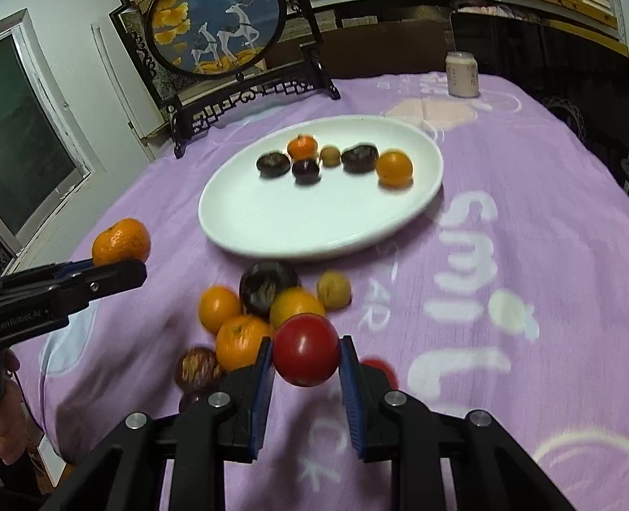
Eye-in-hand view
Q1. Depth check: which is nearer the camera, the spot at pixel [209, 53] or the spot at pixel [350, 286]?
A1. The spot at pixel [350, 286]

Q2. Which one is more distant from the lens: the spot at pixel [94, 381] or the spot at pixel [410, 425]?
A2. The spot at pixel [94, 381]

Q3. Give the depth of the spot at pixel [512, 467] relative to the camera.
A3. 4.1 cm

Q4. Distance of the spot at pixel [247, 475] from the lens?
A4. 12.5 cm

Q5. What distance separates the spot at pixel [524, 337] from the camera?
A5. 14.0 cm

Q6. I need the actual distance from the spot at pixel [410, 425] to the spot at pixel [247, 475], not the on-screen one.
A6. 12.3 cm

Q7. how far is the spot at pixel [209, 53] from the spot at pixel [94, 381] in real life
A7. 63.4 cm

